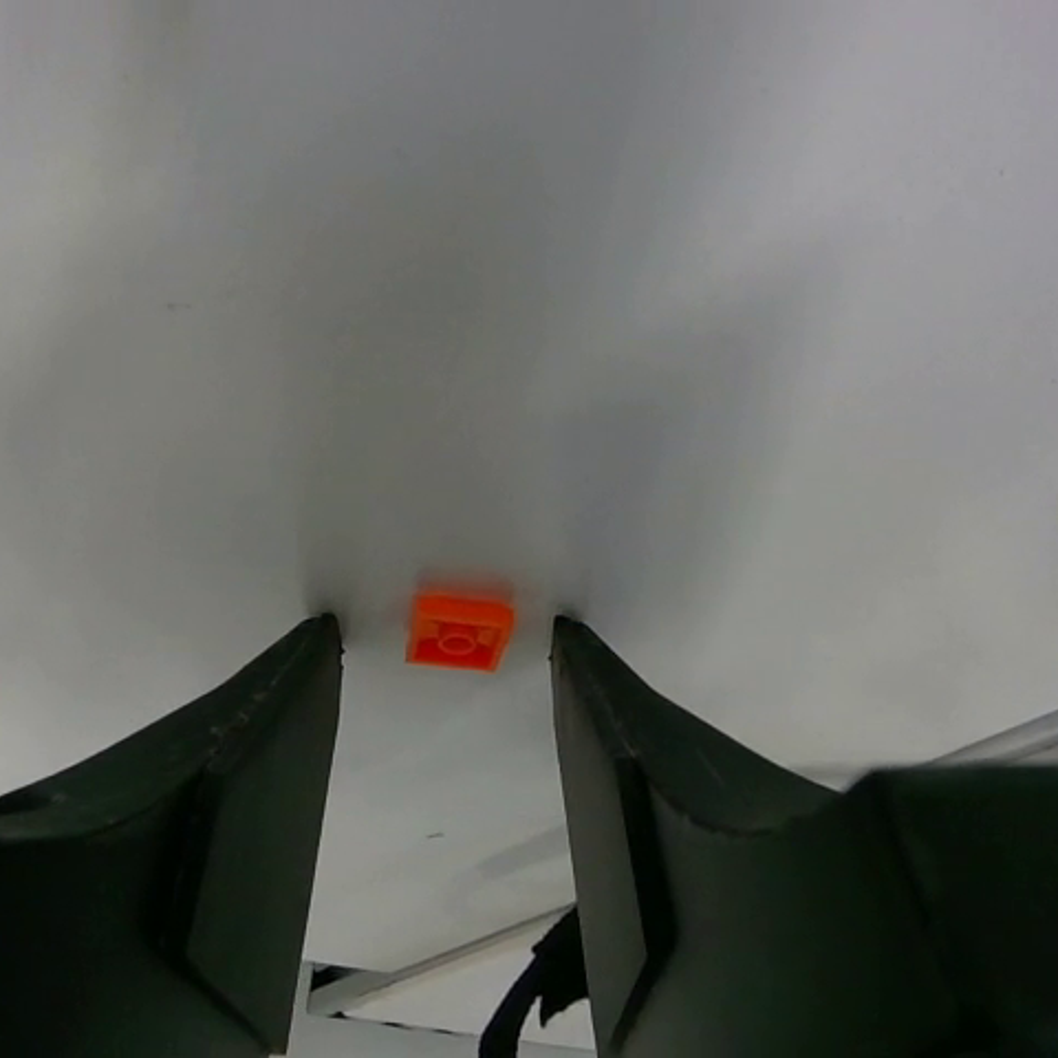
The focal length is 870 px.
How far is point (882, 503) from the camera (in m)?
0.118
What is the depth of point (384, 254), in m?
0.089
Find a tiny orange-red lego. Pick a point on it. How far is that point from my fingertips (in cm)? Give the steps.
Where the fingertips would meet: at (443, 637), depth: about 14.9 cm
Tiny orange-red lego: at (457, 629), depth: about 14.2 cm
Forward = object depth - fingertip depth = 14.2 - 14.9 = -0.7 cm
Right of the fingertips: about 0.3 cm
Down from the fingertips: about -0.2 cm
Straight-line distance = sqrt(forward^2 + right^2 + down^2) = sqrt((-0.7)^2 + 0.3^2 + (-0.2)^2) = 0.8 cm
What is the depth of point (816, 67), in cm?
7.4
